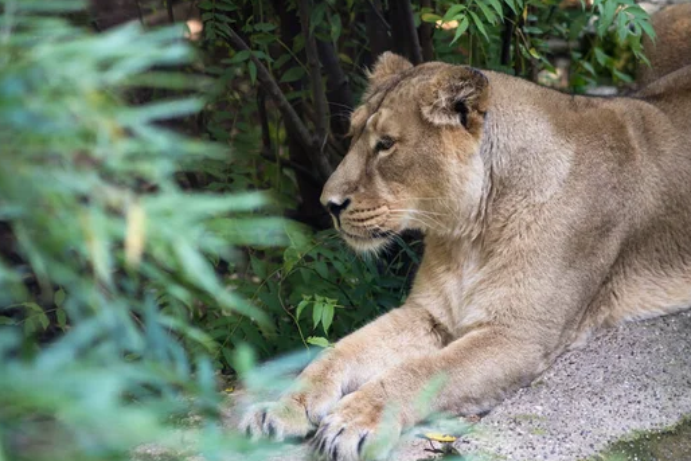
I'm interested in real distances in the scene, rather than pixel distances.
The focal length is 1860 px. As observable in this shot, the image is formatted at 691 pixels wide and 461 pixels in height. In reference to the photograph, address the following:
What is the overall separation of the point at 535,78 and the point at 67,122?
7254 mm

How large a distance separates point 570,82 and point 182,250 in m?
8.89

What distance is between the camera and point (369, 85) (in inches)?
328

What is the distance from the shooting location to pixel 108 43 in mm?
2929

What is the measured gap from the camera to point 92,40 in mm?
2987

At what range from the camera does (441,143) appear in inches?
287

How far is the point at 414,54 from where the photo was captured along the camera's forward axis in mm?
9307

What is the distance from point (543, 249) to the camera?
23.3ft

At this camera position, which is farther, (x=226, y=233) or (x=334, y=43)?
(x=334, y=43)

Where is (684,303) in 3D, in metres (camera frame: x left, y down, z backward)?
(-1.43, 0.30, -7.82)

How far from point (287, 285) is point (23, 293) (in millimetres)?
5787

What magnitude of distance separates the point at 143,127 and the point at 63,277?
0.28m

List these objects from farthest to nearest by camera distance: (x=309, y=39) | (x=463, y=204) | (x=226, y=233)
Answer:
(x=309, y=39)
(x=463, y=204)
(x=226, y=233)

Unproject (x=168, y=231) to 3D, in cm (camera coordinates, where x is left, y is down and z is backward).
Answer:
(28, 0, -297)

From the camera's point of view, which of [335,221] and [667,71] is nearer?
[335,221]

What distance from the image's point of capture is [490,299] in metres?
7.13

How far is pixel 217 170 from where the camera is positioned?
29.7ft

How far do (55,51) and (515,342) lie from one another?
4163 millimetres

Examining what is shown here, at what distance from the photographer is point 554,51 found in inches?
505

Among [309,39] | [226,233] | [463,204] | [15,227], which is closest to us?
[15,227]

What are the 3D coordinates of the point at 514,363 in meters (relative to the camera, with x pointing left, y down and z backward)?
(-0.62, 0.49, -6.84)

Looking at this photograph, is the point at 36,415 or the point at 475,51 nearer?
the point at 36,415

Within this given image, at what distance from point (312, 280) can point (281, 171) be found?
1820mm
